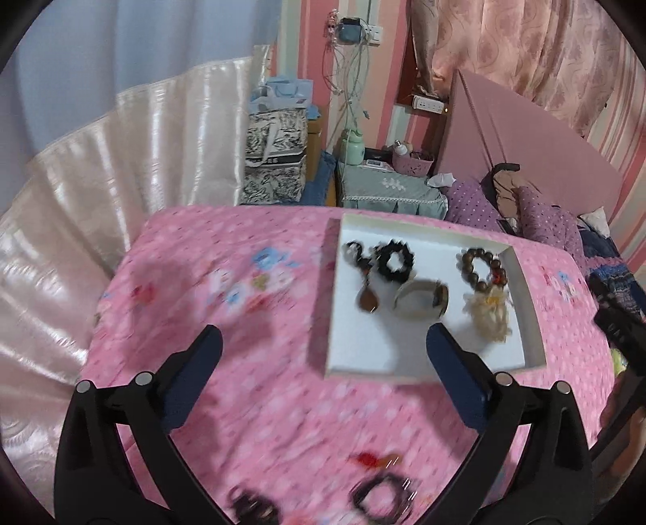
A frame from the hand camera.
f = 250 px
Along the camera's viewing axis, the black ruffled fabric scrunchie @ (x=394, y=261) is 36.7 cm out.
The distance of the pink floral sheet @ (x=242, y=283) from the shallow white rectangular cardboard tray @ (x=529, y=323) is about 44.1 cm.
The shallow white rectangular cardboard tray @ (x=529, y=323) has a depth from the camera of 28.9 cm.
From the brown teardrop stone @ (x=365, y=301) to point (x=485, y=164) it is 111.4 cm.
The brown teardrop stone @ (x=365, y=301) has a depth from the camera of 31.4 cm.
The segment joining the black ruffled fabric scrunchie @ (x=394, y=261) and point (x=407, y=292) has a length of 5.9 cm.
